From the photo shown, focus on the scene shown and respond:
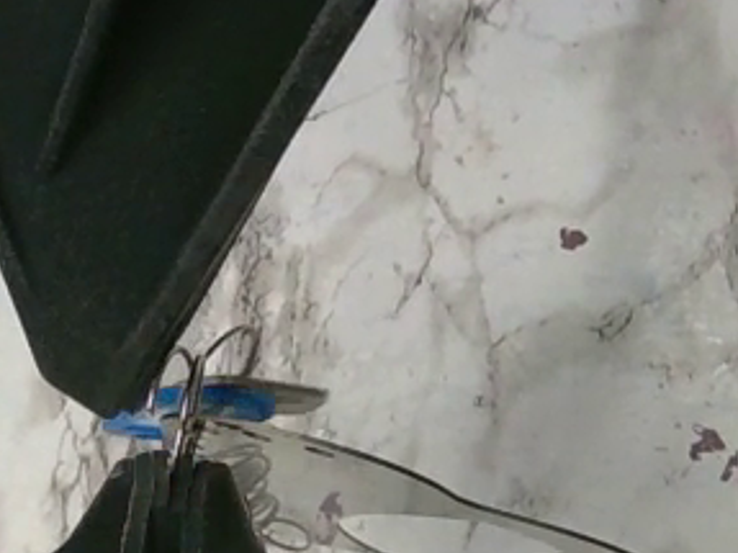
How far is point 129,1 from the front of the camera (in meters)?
0.11

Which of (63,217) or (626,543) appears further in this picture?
(626,543)

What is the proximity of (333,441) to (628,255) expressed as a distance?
0.11 meters

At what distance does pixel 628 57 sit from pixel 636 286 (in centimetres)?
8.3

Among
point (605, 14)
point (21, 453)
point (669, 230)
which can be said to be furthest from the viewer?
point (21, 453)

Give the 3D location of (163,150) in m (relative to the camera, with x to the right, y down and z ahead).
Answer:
(-0.024, -0.014, 0.115)

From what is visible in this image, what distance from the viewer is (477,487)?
319 mm

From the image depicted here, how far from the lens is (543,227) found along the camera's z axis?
0.35 metres

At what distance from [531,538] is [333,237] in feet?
0.44

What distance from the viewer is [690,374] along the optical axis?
0.31m

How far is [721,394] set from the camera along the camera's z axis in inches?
11.90

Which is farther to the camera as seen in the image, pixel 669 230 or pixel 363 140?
pixel 363 140

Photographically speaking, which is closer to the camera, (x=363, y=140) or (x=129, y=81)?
(x=129, y=81)

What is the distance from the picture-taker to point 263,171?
112mm

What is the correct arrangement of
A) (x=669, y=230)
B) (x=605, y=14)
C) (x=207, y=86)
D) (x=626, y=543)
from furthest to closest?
(x=605, y=14) > (x=669, y=230) > (x=626, y=543) > (x=207, y=86)

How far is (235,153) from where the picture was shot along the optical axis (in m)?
0.11

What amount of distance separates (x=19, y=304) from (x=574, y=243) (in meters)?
0.24

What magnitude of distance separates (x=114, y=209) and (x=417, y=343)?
0.24m

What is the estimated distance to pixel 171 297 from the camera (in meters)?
0.12

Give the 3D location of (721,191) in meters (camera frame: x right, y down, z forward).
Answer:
(0.106, -0.025, 0.327)

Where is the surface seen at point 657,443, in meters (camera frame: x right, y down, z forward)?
(0.082, 0.049, 0.304)

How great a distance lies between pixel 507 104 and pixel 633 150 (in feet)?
0.16

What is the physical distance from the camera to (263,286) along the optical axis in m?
0.39
